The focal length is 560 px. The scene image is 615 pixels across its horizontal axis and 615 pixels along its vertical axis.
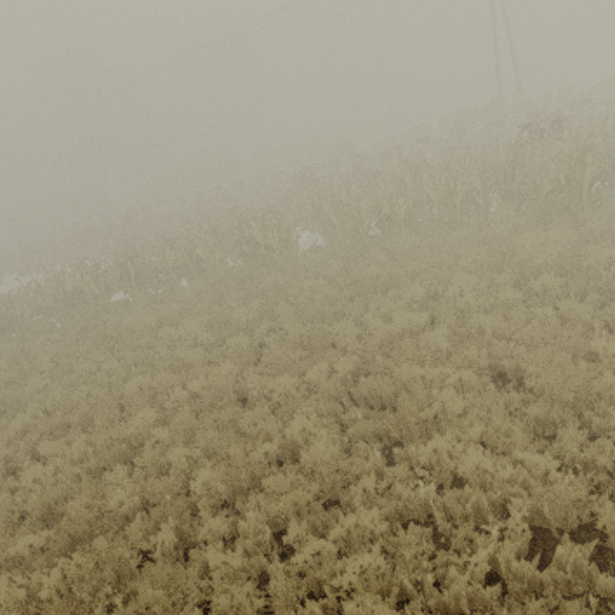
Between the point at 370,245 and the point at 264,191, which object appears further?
the point at 264,191

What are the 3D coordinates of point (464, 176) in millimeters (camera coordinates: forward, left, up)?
(18647, -4887, 3991)

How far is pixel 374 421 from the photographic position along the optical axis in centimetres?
836

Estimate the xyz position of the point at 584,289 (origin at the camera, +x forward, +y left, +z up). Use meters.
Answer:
(10.42, -4.91, 0.25)

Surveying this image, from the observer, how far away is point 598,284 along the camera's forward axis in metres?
10.5

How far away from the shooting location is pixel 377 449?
24.6 feet

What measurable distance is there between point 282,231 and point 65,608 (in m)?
14.5

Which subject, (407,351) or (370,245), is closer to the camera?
(407,351)

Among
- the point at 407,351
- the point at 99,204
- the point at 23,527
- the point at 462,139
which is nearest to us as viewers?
the point at 23,527

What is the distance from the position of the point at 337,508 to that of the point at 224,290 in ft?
33.5

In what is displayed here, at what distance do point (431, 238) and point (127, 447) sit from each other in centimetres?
976

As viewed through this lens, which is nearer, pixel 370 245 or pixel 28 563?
pixel 28 563

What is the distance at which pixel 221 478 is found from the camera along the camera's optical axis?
7.15 metres

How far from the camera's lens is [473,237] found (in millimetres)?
14568

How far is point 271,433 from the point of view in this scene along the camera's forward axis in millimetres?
7727

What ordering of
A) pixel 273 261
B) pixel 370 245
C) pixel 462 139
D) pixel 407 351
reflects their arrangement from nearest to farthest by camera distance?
pixel 407 351
pixel 370 245
pixel 273 261
pixel 462 139

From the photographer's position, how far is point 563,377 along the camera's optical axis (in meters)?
7.00

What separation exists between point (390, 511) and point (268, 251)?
12656 mm
